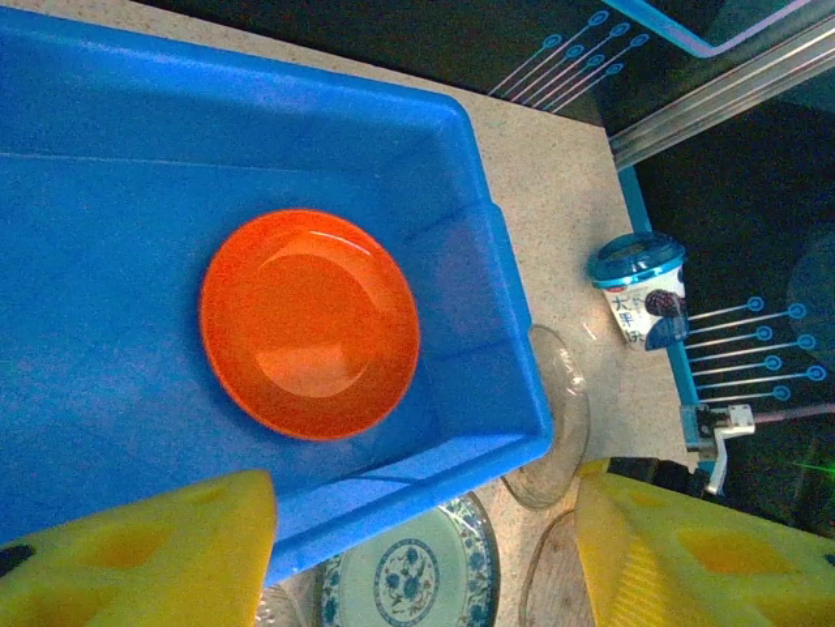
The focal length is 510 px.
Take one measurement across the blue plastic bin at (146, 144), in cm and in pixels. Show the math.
Actual size: about 24.5 cm
Edges: (275, 62), (275, 579)
Size in the image = 579 - 62 = 517 px
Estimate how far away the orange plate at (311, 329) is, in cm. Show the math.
Actual size: about 15.0 cm
Edges: (226, 241), (393, 408)
Size in the image = sqrt((393 - 226)^2 + (408 - 241)^2) = 236 px
Depth = focal length * actual size / size in the image = 510 * 15.0 / 236 = 32.4 cm
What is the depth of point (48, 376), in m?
0.247
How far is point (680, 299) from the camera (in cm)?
53.0
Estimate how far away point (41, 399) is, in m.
0.243
